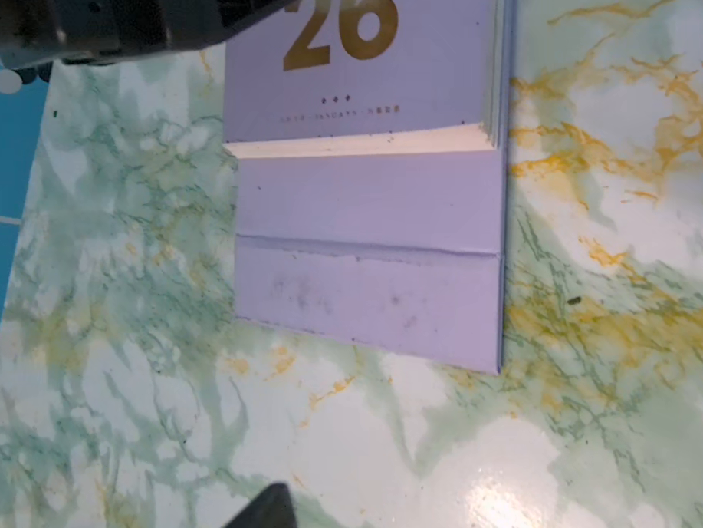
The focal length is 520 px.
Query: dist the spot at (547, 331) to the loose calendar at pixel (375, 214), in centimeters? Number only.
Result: 9
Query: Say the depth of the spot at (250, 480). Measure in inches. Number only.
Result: 11
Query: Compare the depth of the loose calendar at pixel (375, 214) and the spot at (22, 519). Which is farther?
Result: spot at (22, 519)
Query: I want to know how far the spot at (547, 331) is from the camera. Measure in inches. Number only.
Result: 6
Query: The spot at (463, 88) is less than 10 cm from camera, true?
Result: No
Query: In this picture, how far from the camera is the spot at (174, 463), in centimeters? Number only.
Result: 33
